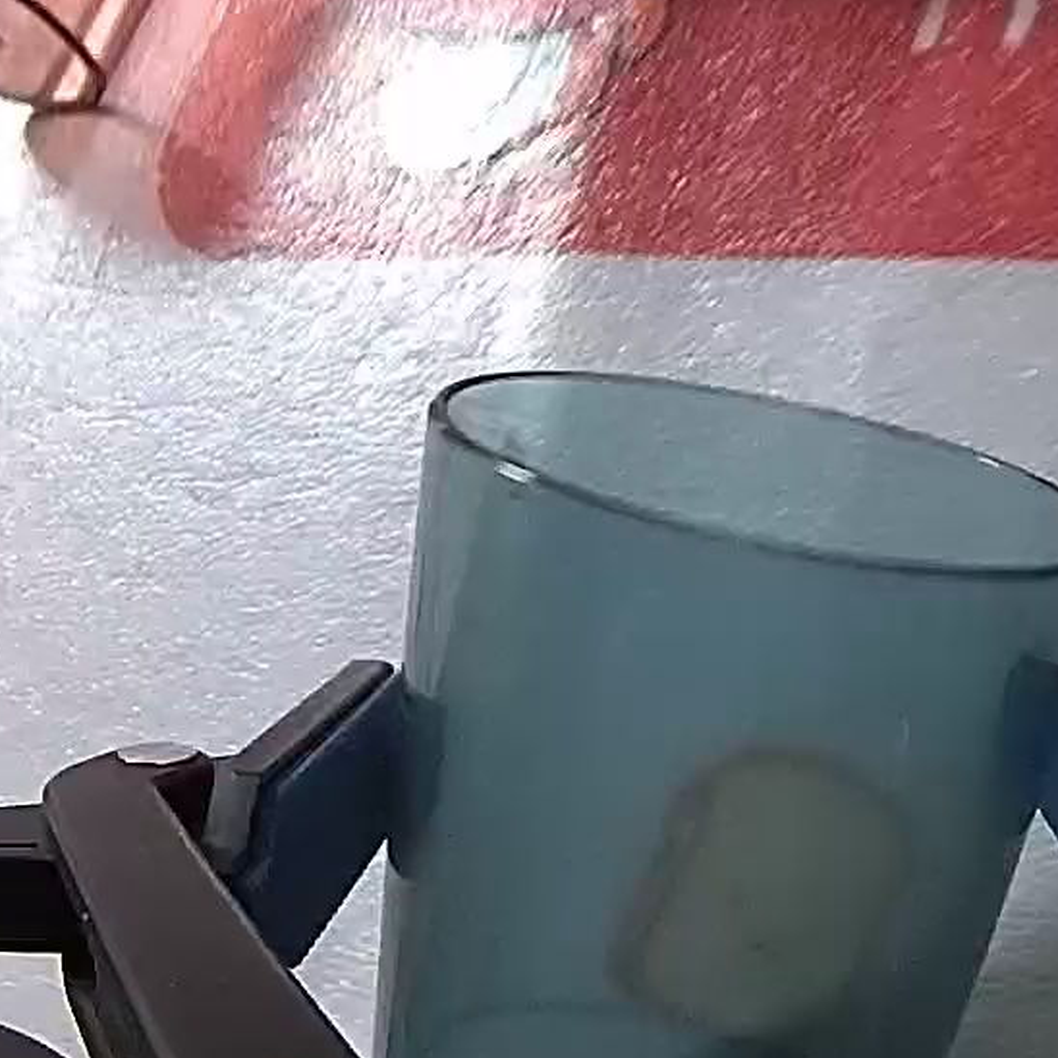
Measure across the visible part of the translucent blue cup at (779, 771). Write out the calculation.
Physical size: about 5.4 cm
Endpoints: (409, 733), (1038, 799)
Size in the image = sqrt((1038 - 409)^2 + (799 - 733)^2) = 632 px
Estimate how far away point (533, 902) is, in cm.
10.9
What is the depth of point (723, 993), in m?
0.107
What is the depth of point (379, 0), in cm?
32.0
